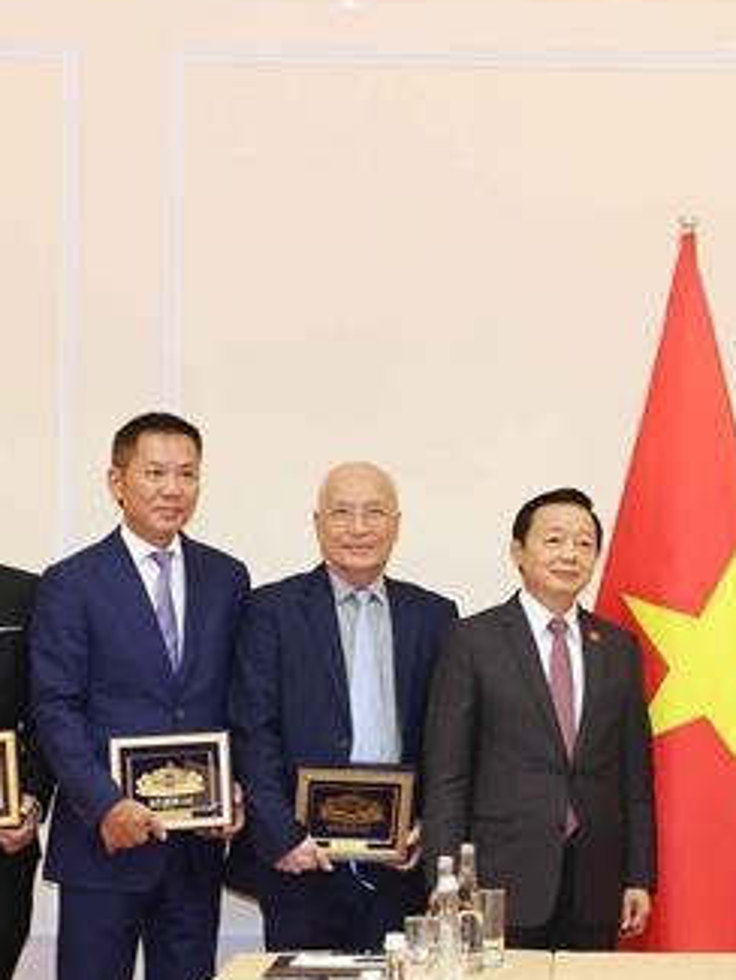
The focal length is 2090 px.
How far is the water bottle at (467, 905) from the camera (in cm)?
392.4
